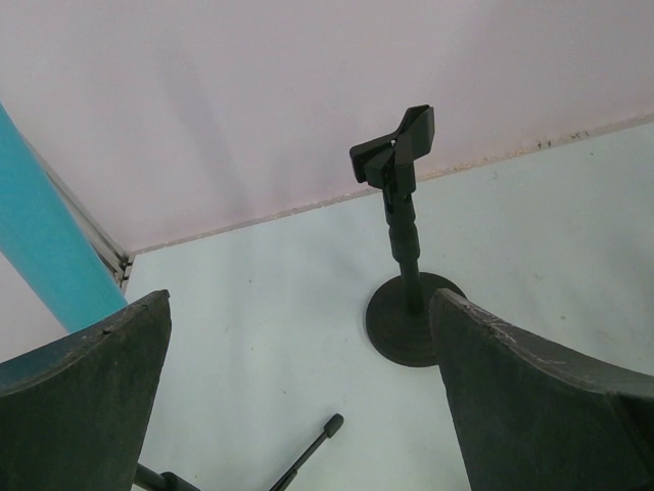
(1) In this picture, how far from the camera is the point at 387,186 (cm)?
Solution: 33.2 centimetres.
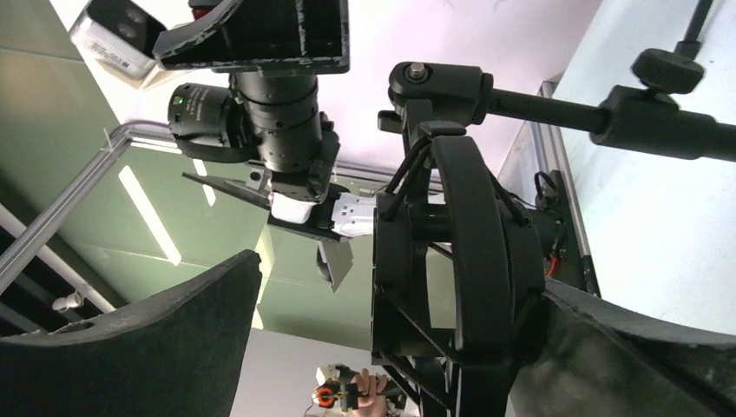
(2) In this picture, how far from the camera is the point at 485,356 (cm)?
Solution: 8.0 centimetres.
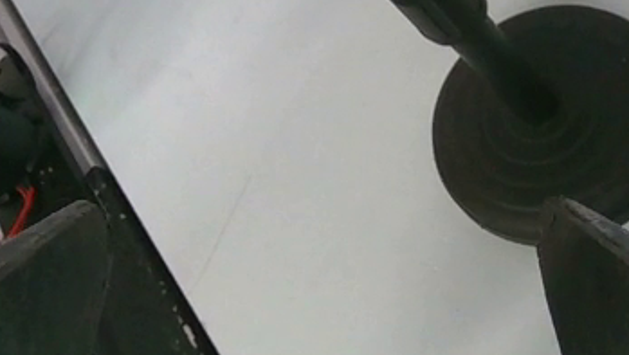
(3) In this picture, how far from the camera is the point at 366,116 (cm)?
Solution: 40.3 centimetres.
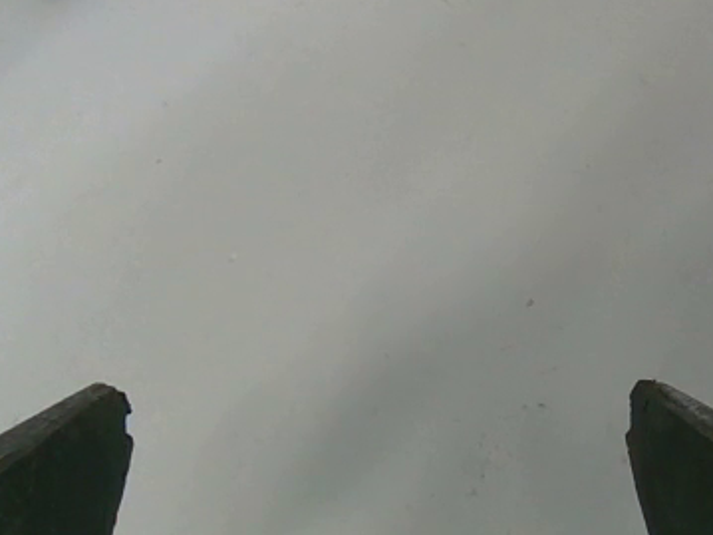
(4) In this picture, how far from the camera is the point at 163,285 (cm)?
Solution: 32.8 centimetres.
